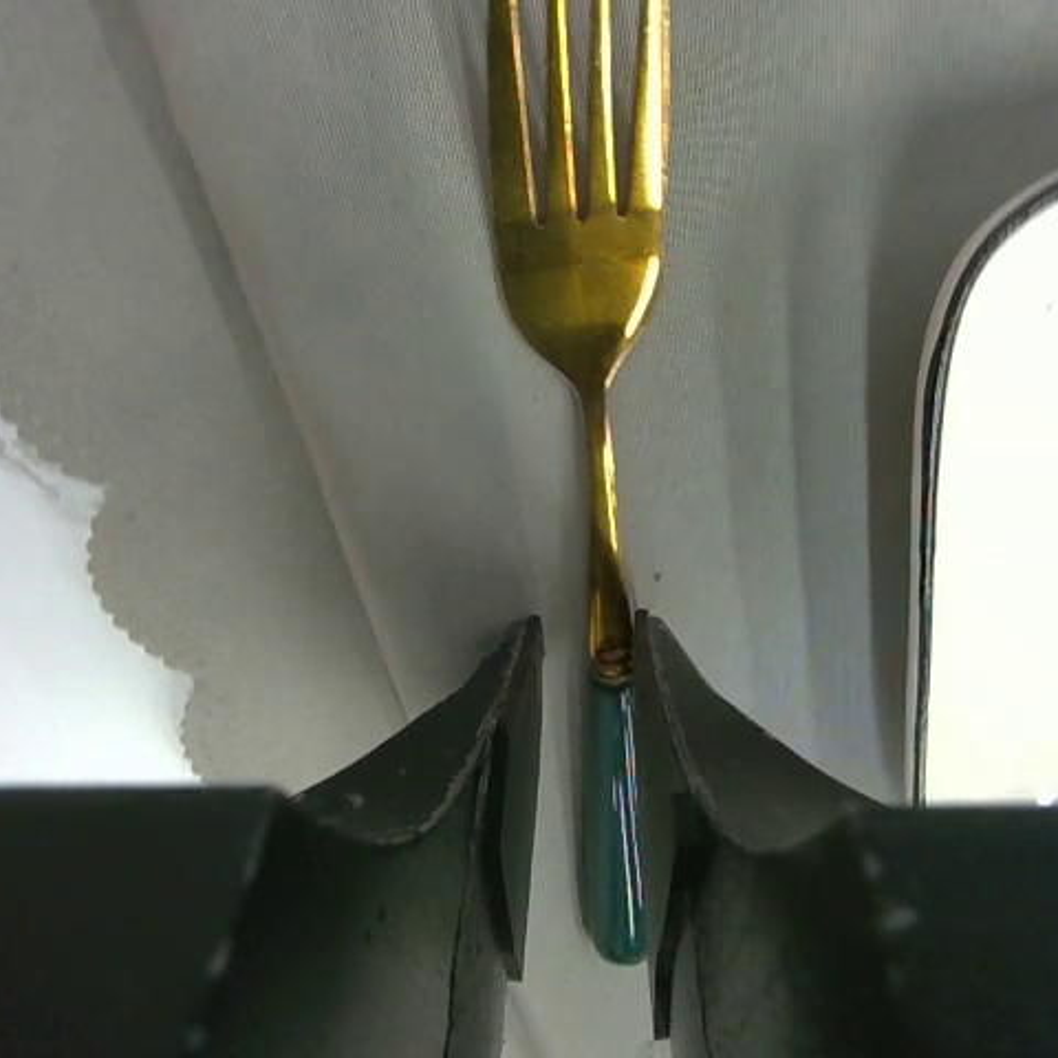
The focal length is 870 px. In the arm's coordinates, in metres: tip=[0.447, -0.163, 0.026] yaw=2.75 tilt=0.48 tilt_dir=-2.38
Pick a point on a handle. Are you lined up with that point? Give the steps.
Handle: pixel (609, 781)
Spot straight below the gripper: (582, 632)
Error right in the picture: about 0.004 m
Error up in the picture: about -0.033 m
Picture right, in the arm's axes = (cos(yaw), sin(yaw)) = (cos(2.75), sin(2.75)) = (-0.924, 0.382)
Picture up, in the arm's axes = (-sin(yaw), cos(yaw)) = (-0.382, -0.924)
Move = error right * picture right + error up * picture up = 0.004 * (-0.924, 0.382) + (-0.033) * (-0.382, -0.924) = (0.009, 0.032) m
Target = tip + move = (0.447, -0.163) + (0.009, 0.032) = (0.456, -0.131) m
Distance to move = sqrt(0.009^2 + 0.032^2) = 0.033 m
Lined up (within 0.02 m)? 0.033 >= 0.02, so no
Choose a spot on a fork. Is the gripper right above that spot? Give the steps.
Fork: pixel (578, 258)
Spot straight below the gripper: (582, 632)
Error right in the picture: about 0.000 m
Error up in the picture: about 0.064 m
Picture right, in the arm's axes = (cos(yaw), sin(yaw)) = (cos(2.75), sin(2.75)) = (-0.924, 0.382)
Picture up, in the arm's axes = (-sin(yaw), cos(yaw)) = (-0.382, -0.924)
Move = error right * picture right + error up * picture up = 0.000 * (-0.924, 0.382) + 0.064 * (-0.382, -0.924) = (-0.024, -0.059) m
Target = tip + move = (0.447, -0.163) + (-0.024, -0.059) = (0.423, -0.222) m
Distance to move = sqrt((-0.024)^2 + (-0.059)^2) = 0.064 m
Lined up (within 0.02 m)? 0.064 >= 0.02, so no
